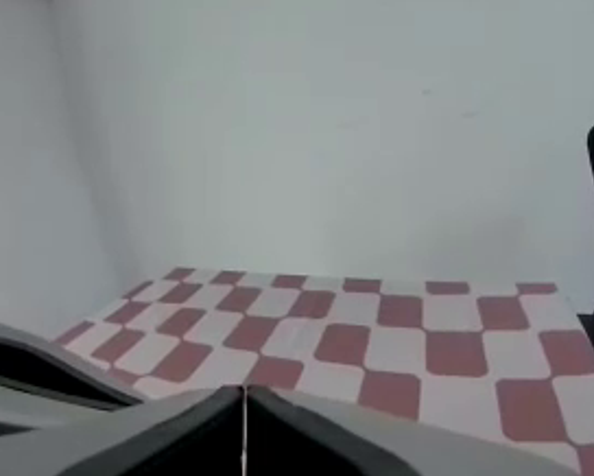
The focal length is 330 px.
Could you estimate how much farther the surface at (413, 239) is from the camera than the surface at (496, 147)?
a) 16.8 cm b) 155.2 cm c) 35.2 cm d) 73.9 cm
a) 16.8 cm
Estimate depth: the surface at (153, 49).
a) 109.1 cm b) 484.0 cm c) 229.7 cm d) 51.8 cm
a) 109.1 cm
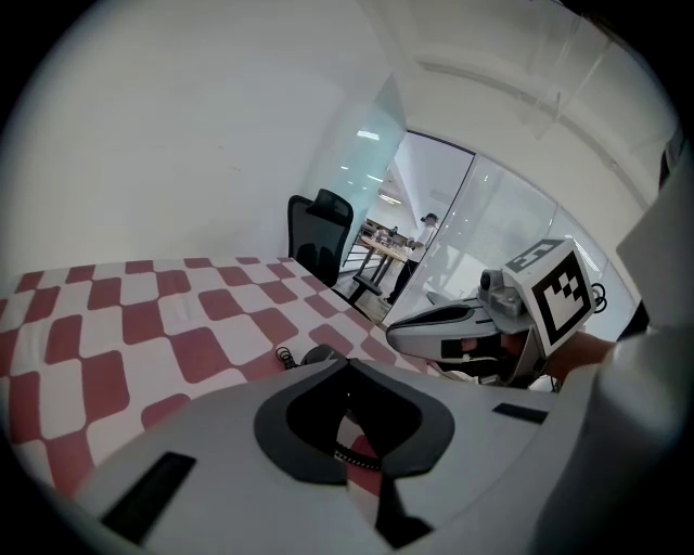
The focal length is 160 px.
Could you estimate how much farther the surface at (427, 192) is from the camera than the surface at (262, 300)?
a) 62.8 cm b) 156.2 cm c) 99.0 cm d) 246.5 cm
b) 156.2 cm
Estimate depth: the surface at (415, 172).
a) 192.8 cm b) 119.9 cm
a) 192.8 cm
